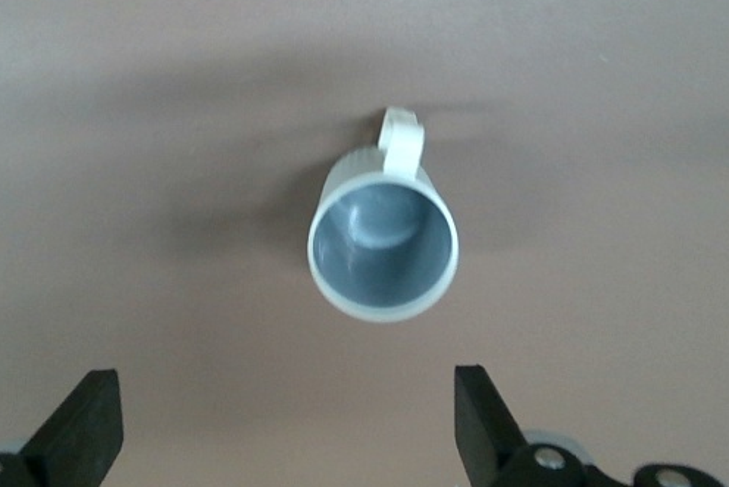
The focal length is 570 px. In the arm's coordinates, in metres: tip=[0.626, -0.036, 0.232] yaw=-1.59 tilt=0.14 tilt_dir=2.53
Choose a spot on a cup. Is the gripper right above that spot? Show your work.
Cup: pixel (384, 233)
Where the gripper would land: (328, 206)
Error right in the image ≈ 0.035 m
Error up in the image ≈ -0.043 m
Image right, in the arm's axes = (cos(yaw), sin(yaw)) = (cos(-1.59), sin(-1.59)) = (-0.019, -1.000)
Image up, in the arm's axes = (-sin(yaw), cos(yaw)) = (1.000, -0.019)
Move = error right × image right + error up × image up = 0.035 × (-0.019, -1.000) + (-0.043) × (1.000, -0.019) = (-0.044, -0.034) m
Goal = tip + move = (0.626, -0.036) + (-0.044, -0.034) = (0.582, -0.070) m
Length of the move = √((-0.044)² + (-0.034)²) = 0.056 m
Lined up (within 0.02 m)? 0.056 ≥ 0.02, so no
